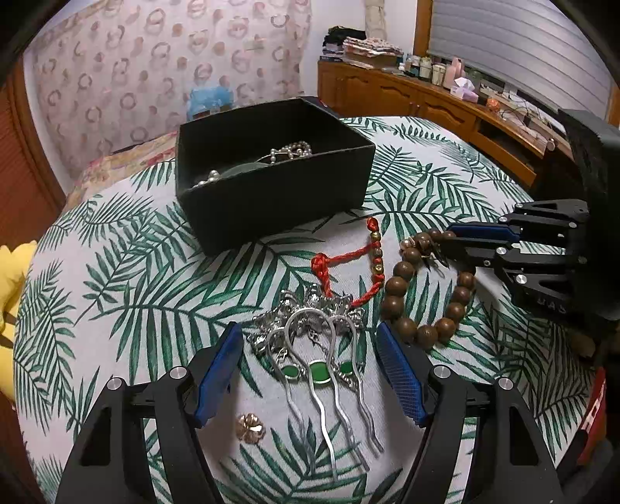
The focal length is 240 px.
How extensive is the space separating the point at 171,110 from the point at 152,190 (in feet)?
6.132

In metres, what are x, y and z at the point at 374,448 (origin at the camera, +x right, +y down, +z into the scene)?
(0.032, 0.092, 0.090)

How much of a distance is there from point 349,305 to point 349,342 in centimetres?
2.1

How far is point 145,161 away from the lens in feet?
2.774

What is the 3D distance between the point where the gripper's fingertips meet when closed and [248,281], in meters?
0.047

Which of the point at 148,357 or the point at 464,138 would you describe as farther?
the point at 464,138

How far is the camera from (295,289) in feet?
0.469

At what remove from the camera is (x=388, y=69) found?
1127 millimetres

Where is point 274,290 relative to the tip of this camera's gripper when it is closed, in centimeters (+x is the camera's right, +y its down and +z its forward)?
(-2.1, -1.9, 1.2)

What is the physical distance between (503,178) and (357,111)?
1.629 m

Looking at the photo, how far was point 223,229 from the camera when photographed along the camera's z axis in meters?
0.141

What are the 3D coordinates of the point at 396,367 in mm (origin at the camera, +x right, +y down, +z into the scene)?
(34, 40, 83)

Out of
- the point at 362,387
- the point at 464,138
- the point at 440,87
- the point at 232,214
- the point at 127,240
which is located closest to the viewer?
the point at 362,387

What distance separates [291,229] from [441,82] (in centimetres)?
166.8

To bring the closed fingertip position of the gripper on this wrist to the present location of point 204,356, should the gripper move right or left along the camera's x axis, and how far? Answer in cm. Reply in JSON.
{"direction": "left", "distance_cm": 4.1}

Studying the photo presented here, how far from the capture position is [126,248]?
0.159 m

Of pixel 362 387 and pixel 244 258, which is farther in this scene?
pixel 244 258

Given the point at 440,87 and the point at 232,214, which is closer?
the point at 232,214

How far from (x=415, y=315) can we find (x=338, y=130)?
0.496 feet

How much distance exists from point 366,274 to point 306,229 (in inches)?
2.12

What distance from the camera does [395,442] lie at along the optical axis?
3.58 inches

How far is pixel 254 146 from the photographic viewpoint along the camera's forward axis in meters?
0.219

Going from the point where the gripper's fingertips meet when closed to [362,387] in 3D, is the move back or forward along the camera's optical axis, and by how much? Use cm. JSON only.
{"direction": "back", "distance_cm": 2.3}

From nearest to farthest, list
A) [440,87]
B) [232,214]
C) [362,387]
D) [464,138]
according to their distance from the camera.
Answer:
[362,387], [232,214], [464,138], [440,87]

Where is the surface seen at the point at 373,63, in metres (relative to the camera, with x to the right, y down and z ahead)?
(0.439, -1.378, 1.162)

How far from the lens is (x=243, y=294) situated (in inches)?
5.51

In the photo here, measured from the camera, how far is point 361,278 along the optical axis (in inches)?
5.86
